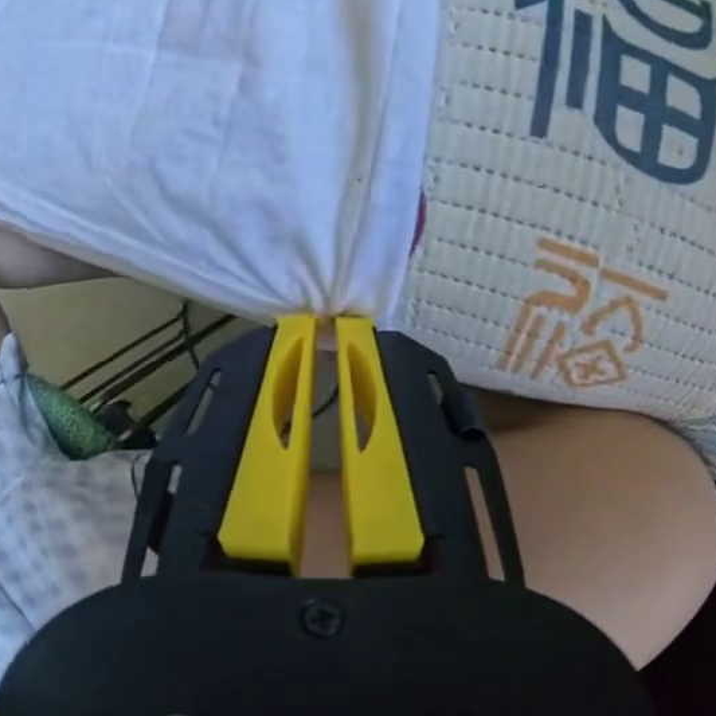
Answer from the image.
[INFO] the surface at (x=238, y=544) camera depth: 6.1 centimetres
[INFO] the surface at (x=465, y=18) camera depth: 9.8 centimetres
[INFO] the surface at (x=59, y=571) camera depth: 19.5 centimetres
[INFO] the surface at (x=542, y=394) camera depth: 18.0 centimetres
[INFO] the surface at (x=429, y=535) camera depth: 6.4 centimetres
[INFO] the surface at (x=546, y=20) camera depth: 9.0 centimetres
